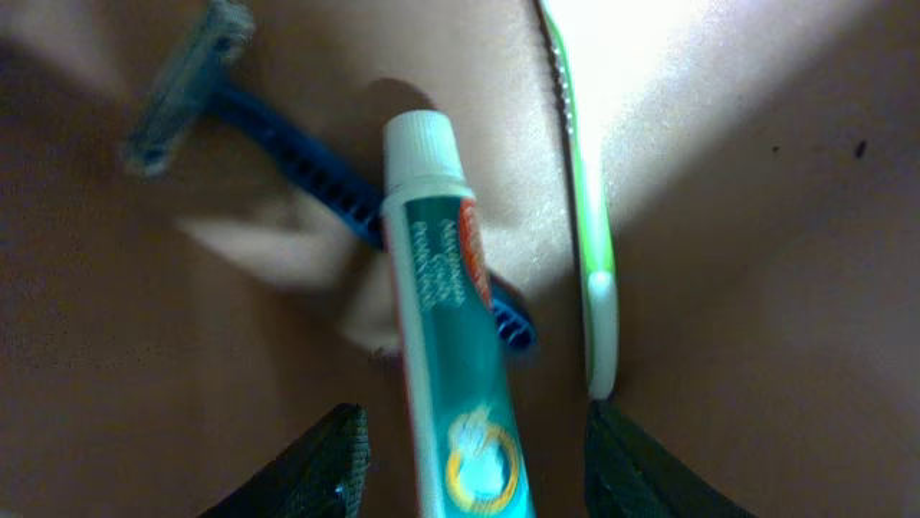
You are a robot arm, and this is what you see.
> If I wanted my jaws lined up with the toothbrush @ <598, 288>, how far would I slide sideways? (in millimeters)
38 mm right
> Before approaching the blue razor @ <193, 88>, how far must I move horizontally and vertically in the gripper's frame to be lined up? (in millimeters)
59 mm left, 61 mm up
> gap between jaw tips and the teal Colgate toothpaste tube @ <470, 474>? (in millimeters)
11 mm
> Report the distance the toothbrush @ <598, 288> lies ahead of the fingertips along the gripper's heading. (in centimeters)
4.2 cm
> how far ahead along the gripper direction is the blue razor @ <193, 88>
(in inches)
1.5 in
